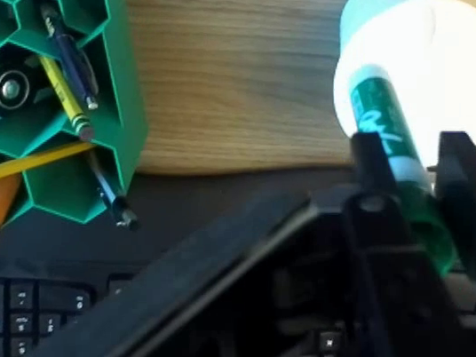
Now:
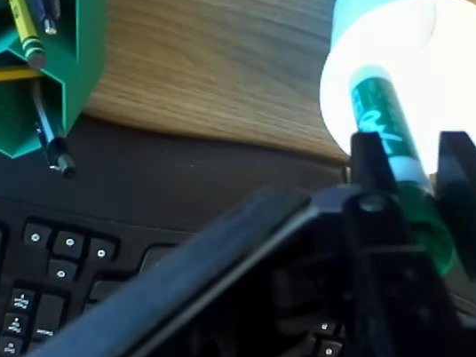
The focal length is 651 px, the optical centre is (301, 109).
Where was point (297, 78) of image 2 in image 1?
[320, 99]
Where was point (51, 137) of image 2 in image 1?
[113, 198]
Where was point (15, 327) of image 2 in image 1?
out of view
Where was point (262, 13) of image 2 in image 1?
[276, 48]
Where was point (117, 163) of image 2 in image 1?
[178, 210]
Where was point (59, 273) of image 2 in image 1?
hidden
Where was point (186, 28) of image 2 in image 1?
[212, 76]
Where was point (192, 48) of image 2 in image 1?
[221, 93]
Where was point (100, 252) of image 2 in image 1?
hidden
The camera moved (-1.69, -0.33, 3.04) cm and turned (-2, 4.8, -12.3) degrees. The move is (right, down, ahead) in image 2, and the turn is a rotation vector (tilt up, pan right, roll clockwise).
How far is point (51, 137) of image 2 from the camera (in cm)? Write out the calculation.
In image 1: (113, 198)
Lens distortion: small
Corrected for the turn = (113, 198) rotated by (2, -4.8, 12.3) degrees = (41, 128)
Shift in x = 41 - 51 = -10 px
Pixels from centre = 41 - 301 = -260 px
Depth = (focal length × move right - pixels from centre × move ahead) / shift = (651 × (-1.69) - (-260) × 3.04) / (-10) = (-1100.19 - (-790.4)) / (-10) = -309.79 / (-10) = 31.0 cm
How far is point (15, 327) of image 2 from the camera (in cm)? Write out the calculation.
In image 1: out of view, so can't triangulate
Depth ≈ 41.4 cm
